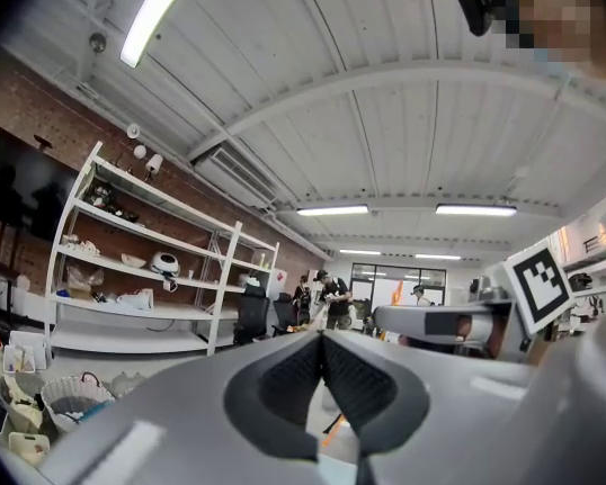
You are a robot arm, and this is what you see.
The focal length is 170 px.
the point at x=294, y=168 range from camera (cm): 241
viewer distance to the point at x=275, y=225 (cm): 385
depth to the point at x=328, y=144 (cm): 185
